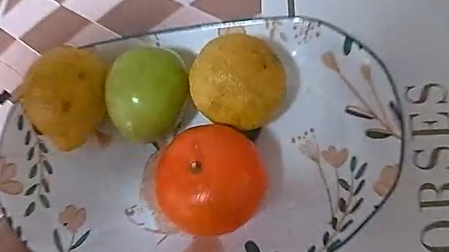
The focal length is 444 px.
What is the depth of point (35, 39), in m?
0.351
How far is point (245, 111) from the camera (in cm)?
24.6
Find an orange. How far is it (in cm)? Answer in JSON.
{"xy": [211, 179], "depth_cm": 22.9}
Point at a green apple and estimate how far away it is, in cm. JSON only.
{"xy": [147, 93], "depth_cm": 25.2}
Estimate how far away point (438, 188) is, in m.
0.261
